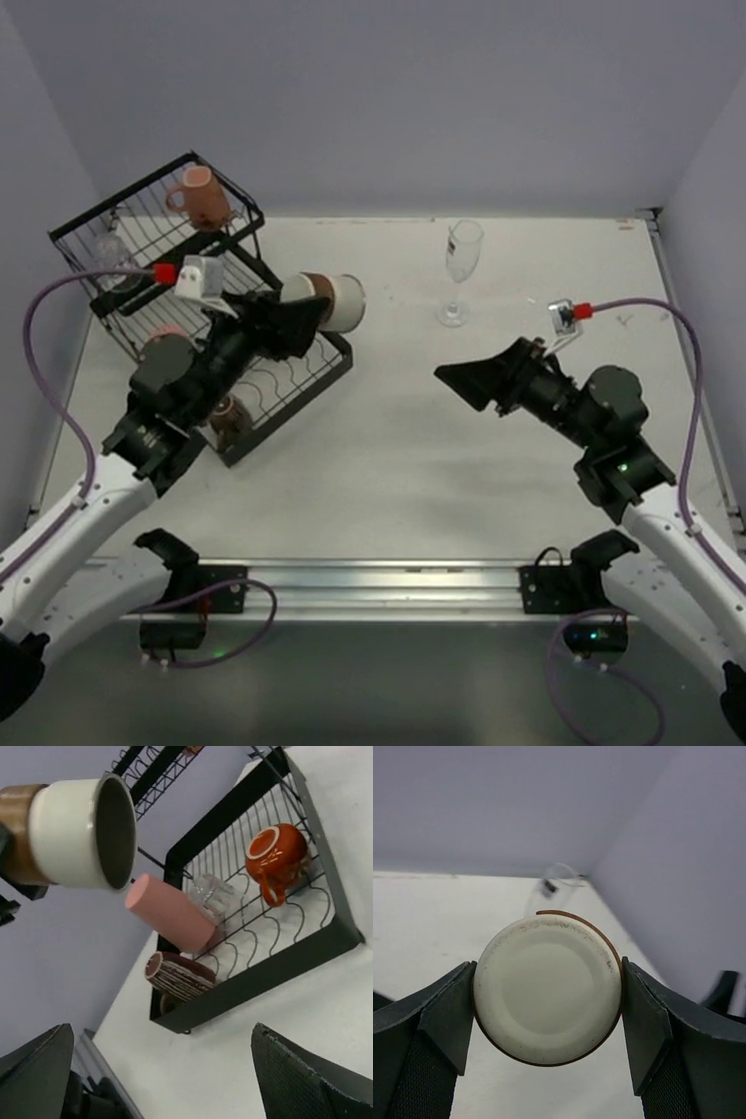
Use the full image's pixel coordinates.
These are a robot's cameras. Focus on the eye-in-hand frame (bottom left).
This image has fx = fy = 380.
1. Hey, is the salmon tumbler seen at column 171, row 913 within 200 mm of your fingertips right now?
No
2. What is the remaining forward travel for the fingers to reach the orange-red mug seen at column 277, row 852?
330 mm
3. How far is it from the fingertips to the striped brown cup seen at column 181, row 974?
347 mm
